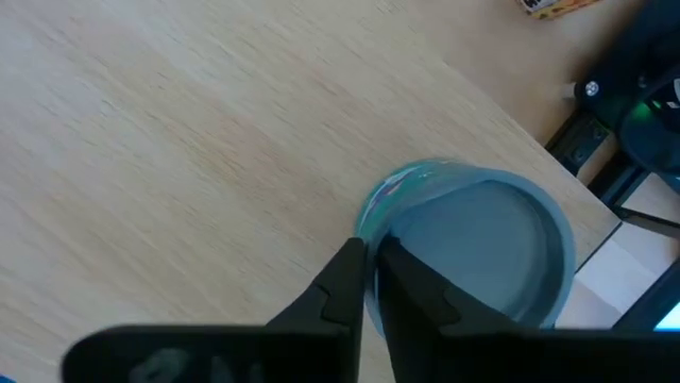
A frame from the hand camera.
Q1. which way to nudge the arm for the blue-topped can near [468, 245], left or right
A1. right

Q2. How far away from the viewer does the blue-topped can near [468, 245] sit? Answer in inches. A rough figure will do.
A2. roughly 5 inches

